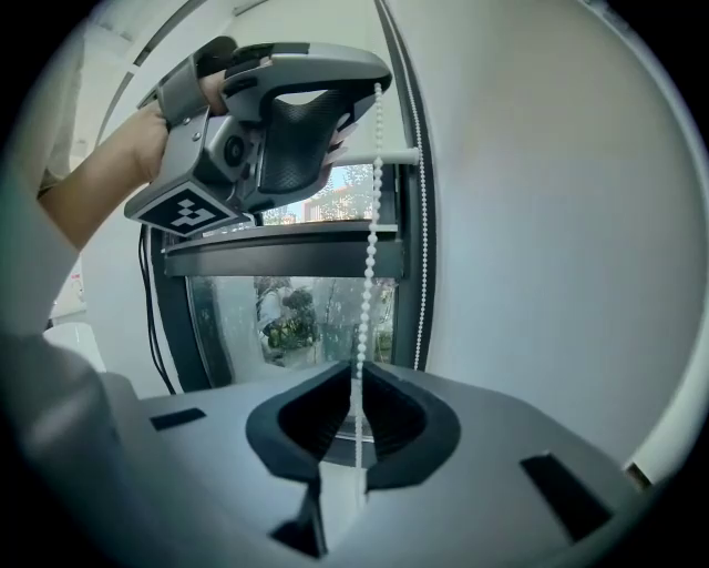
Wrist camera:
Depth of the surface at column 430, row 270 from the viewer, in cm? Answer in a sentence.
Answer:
The surface at column 430, row 270 appears at a camera distance of 21.5 cm.
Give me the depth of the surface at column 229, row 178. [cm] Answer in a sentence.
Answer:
The z-distance from the camera to the surface at column 229, row 178 is 7.2 cm.
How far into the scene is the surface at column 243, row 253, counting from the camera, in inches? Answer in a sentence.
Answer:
The range from the camera to the surface at column 243, row 253 is 12.0 in.
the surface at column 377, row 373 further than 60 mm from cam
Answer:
Yes
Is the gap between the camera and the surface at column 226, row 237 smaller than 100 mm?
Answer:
No
